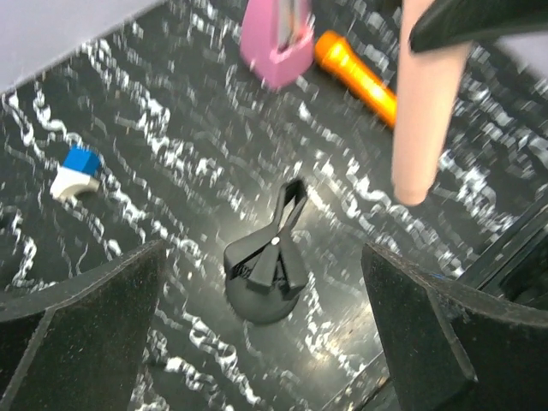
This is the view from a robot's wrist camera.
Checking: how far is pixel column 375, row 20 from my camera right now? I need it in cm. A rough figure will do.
62 cm
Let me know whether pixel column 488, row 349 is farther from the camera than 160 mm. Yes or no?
no
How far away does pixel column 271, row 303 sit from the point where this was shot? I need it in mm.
484 mm
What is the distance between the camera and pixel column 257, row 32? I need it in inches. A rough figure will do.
20 in
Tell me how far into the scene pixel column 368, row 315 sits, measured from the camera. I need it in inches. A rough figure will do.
19 in
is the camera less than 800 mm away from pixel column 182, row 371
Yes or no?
yes
